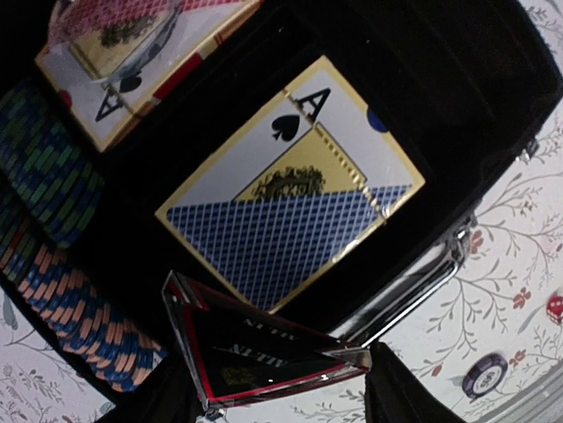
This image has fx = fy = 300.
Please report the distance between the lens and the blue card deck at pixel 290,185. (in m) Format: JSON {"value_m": 0.111}
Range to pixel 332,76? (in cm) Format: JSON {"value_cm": 10.3}
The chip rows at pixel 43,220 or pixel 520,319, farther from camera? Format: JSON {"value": "pixel 520,319"}
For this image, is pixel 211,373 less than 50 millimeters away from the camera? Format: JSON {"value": false}
